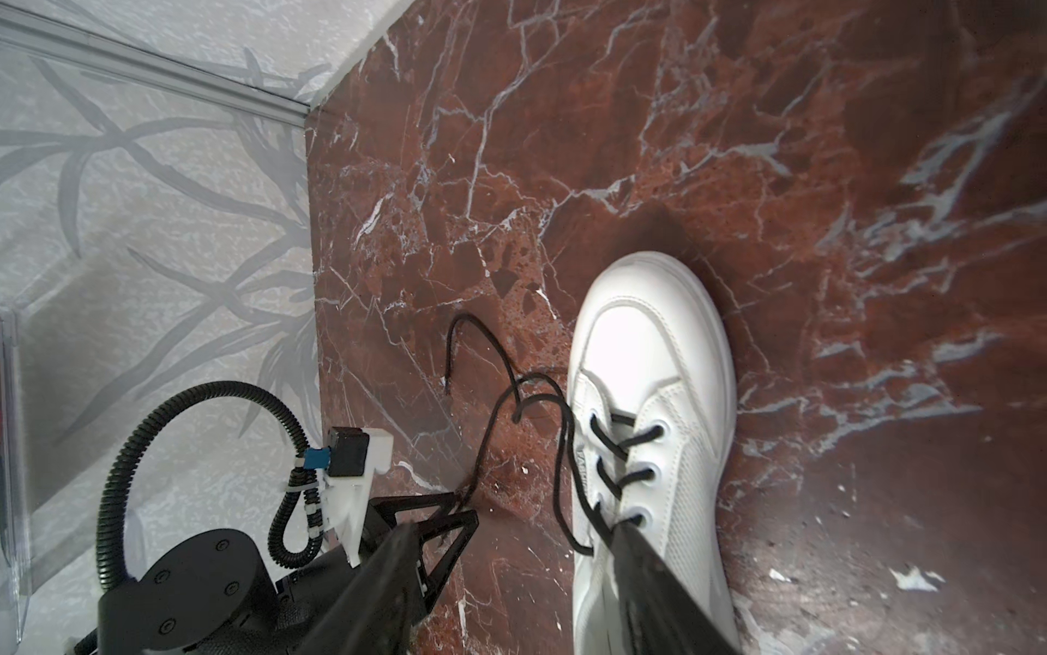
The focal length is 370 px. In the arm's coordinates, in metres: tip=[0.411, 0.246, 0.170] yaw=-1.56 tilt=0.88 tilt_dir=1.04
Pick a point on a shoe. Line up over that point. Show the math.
Shoe: at (652, 371)
Where the gripper would land: (669, 439)
Error right in the picture: about -0.011 m
Error up in the picture: about 0.027 m
Picture right, in the arm's axes = (cos(yaw), sin(yaw)) = (cos(-1.56), sin(-1.56)) = (0.011, -1.000)
Picture up, in the arm's axes = (-sin(yaw), cos(yaw)) = (1.000, 0.011)
Move = error right * picture right + error up * picture up = -0.011 * (0.011, -1.000) + 0.027 * (1.000, 0.011) = (0.027, 0.011) m
Goal = tip + move = (0.411, 0.246) + (0.027, 0.011) = (0.438, 0.257) m
Distance to move = sqrt(0.027^2 + 0.011^2) = 0.029 m
Lined up before the move (within 0.02 m)? 0.029 >= 0.02, so no
